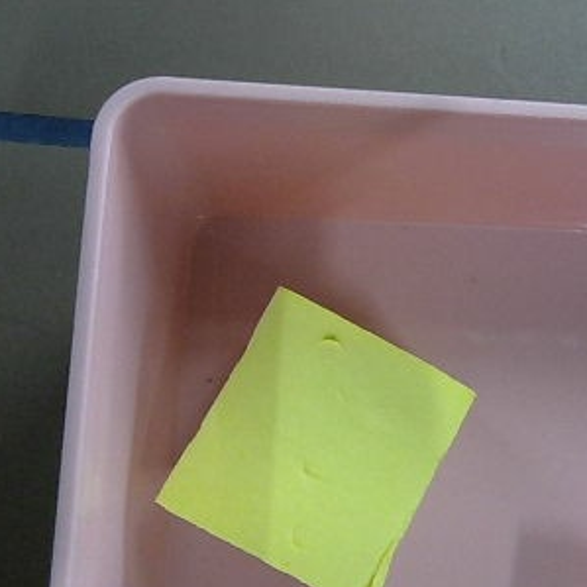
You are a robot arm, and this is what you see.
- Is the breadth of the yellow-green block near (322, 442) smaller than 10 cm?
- yes
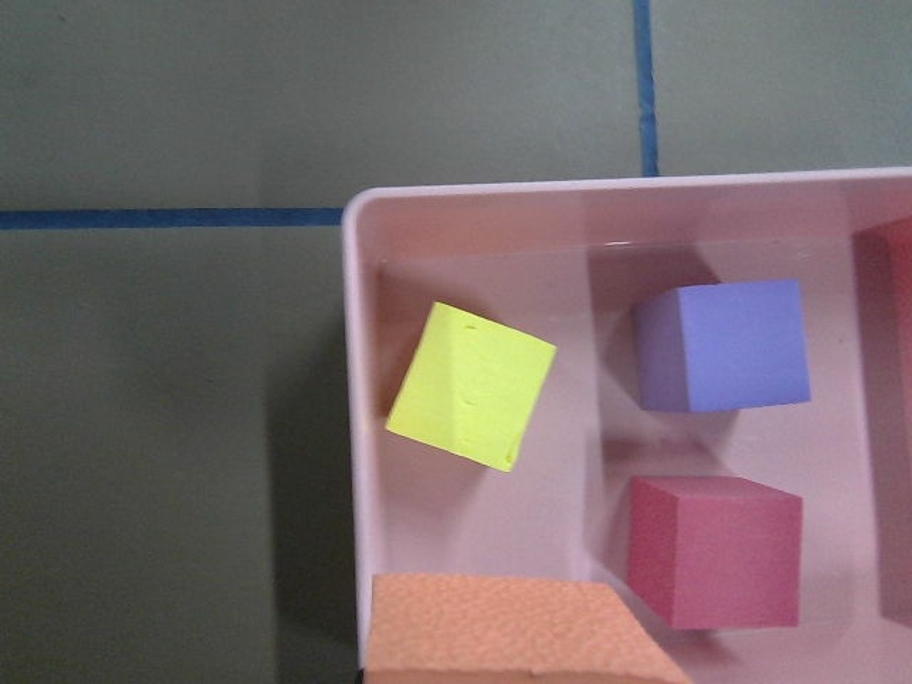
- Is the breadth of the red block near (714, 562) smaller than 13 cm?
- yes
